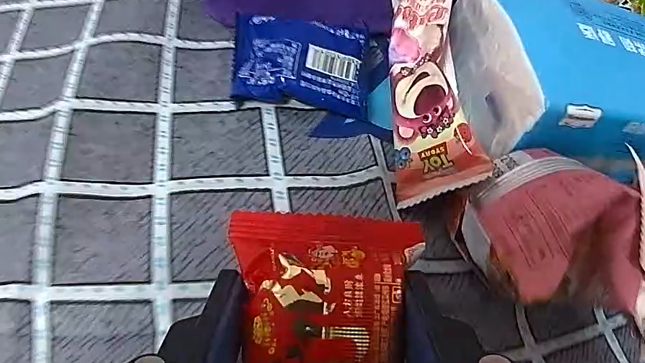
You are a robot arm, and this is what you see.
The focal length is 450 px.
Operator: The blue packet seen at <305, 60>, length end to end?
Robot: Approximately 5.7cm
Operator: Next, the distance between the red snack packet seen at <321, 353> and the pink Lotso packet seen at <437, 151>.
Robot: Approximately 8.5cm
Operator: Range to the pink Lotso packet seen at <437, 151>?
Robot: Approximately 15.3cm
